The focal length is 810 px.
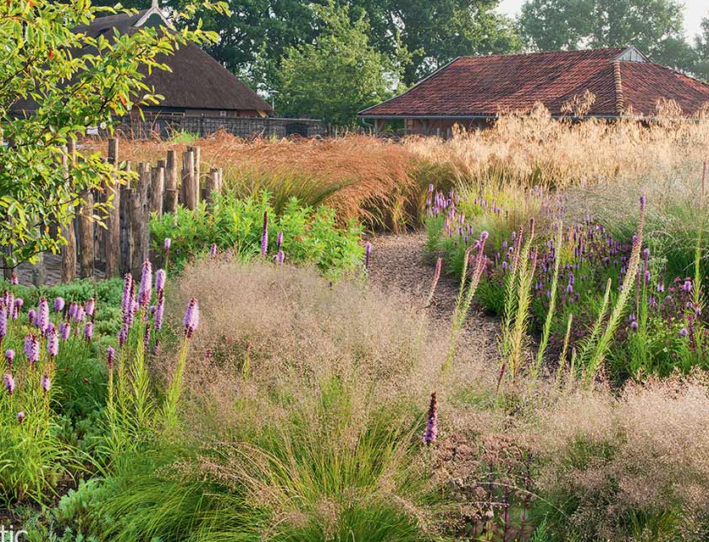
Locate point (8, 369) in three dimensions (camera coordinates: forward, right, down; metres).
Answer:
(3.68, -1.56, 0.44)

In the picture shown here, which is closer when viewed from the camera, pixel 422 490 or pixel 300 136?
pixel 422 490

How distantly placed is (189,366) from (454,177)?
863 cm

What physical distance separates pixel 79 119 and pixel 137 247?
2.66 m

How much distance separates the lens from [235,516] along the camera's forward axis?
291 centimetres

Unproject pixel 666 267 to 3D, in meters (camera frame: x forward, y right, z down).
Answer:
(6.60, 2.53, -0.03)

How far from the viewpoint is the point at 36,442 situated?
10.9 feet

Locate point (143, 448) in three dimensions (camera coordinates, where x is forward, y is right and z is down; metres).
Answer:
(3.41, -0.88, 0.74)

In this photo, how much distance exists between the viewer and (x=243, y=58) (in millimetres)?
41606

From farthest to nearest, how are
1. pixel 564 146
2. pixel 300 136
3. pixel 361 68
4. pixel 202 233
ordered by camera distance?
pixel 361 68 → pixel 300 136 → pixel 564 146 → pixel 202 233

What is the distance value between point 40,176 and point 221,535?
8.64 feet

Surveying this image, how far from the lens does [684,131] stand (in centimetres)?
1086

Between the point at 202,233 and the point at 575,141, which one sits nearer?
the point at 202,233

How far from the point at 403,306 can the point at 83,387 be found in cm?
170

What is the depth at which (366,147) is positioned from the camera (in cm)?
1263

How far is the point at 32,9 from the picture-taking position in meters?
4.82

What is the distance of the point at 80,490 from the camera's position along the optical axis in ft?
10.5

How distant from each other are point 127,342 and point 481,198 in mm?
6272

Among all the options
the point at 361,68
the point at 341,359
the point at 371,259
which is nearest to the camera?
the point at 341,359

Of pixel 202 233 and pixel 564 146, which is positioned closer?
pixel 202 233

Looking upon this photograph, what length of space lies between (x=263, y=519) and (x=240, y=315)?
1.43 metres

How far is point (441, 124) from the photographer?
30.4 metres

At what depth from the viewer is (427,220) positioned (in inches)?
387
